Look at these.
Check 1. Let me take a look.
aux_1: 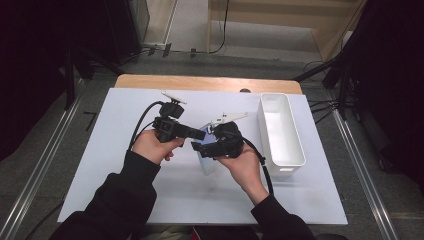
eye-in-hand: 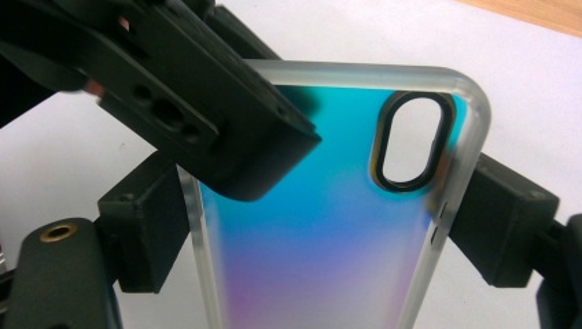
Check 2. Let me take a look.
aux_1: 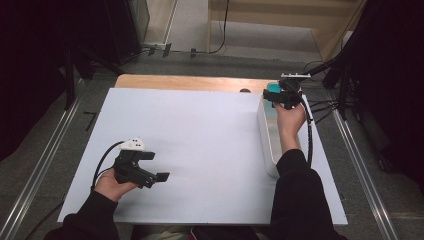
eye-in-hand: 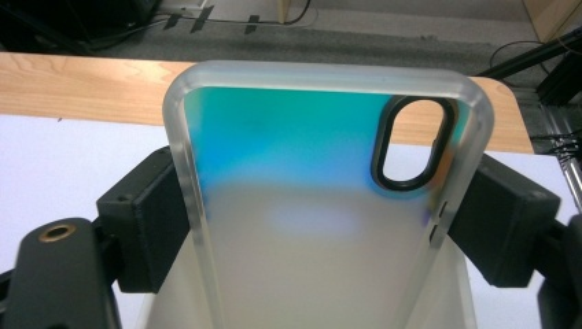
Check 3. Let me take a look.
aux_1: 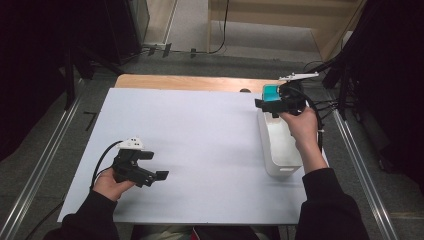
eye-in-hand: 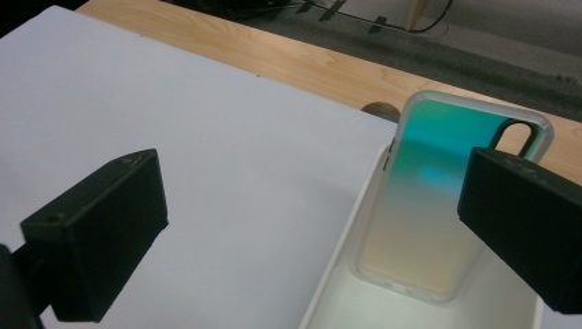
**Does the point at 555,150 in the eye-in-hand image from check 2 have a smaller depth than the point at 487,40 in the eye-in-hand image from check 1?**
No.

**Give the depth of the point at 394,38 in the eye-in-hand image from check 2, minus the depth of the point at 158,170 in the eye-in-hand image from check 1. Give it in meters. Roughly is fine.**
1.25 meters.

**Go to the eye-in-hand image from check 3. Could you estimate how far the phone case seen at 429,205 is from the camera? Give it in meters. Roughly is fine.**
Roughly 0.19 meters.

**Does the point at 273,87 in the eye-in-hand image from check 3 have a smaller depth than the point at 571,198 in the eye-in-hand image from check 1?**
No.

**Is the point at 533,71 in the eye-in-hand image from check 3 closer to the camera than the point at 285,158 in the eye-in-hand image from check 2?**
No.

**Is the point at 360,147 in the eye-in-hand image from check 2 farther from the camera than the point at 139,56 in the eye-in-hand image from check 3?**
No.

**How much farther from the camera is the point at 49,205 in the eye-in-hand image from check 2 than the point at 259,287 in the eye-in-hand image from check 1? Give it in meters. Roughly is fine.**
0.12 meters.

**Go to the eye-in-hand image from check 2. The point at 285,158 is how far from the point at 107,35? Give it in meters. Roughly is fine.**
Roughly 1.64 meters.

